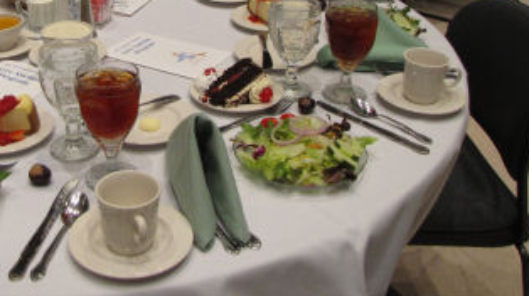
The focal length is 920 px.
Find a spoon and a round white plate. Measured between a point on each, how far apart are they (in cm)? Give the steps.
Spoon: at (68, 221), depth ≈ 115.0 cm
Round white plate: at (130, 264), depth ≈ 107.4 cm
Gap in the image plane ≈ 8.6 cm
Depth gap = 115.0 − 107.4 = 7.6 cm
Straight-line distance = √(gap in the image plane² + depth gap²) = √(8.6² + 7.6²) = 11.5 cm
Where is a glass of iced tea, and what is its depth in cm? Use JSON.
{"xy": [108, 110], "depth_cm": 117.2}
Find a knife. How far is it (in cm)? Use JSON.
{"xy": [42, 229], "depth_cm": 113.2}
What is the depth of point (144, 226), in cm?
106.5
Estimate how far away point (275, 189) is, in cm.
120.4
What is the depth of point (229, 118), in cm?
137.1
